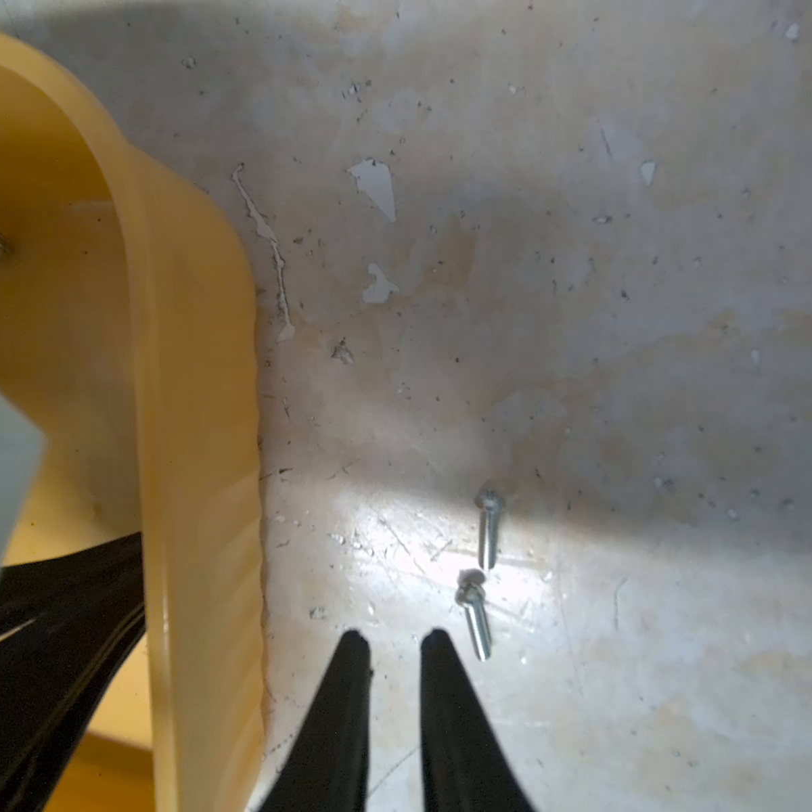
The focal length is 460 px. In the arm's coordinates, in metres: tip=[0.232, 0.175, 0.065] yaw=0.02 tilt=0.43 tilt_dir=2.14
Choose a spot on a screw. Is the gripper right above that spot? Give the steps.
Screw: pixel (490, 503)
Where the gripper would land: (412, 546)
Offset right in the image ~ 0.024 m
Offset up in the image ~ 0.017 m
Image right, in the arm's axes = (cos(yaw), sin(yaw)) = (cos(0.02), sin(0.02)) = (1.000, 0.020)
Image up, in the arm's axes = (-sin(yaw), cos(yaw)) = (-0.020, 1.000)
Move = offset right * image right + offset up * image up = 0.024 * (1.000, 0.020) + 0.017 * (-0.020, 1.000) = (0.024, 0.017) m
Target = tip + move = (0.232, 0.175) + (0.024, 0.017) = (0.256, 0.192) m
Distance to move = sqrt(0.024**2 + 0.017**2) = 0.029 m
Lined up (within 0.02 m)? 0.029 >= 0.02, so no
